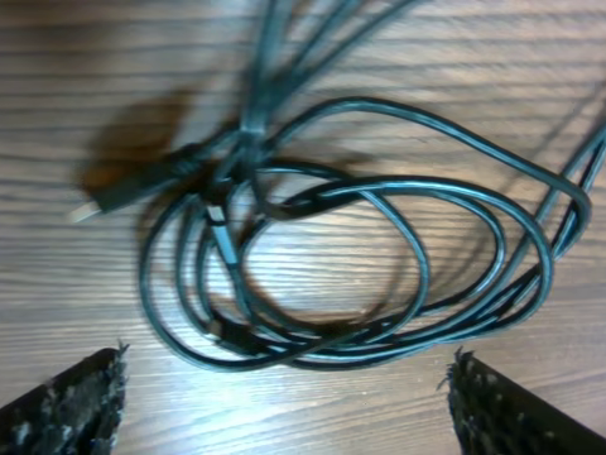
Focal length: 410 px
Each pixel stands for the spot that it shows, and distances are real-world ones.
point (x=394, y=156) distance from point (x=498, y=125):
0.042 m
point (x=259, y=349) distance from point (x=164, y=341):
0.045 m
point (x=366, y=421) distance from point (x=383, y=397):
0.030 m
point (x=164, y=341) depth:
0.183 m
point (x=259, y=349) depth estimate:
0.198 m
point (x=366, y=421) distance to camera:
0.285 m
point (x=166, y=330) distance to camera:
0.183 m
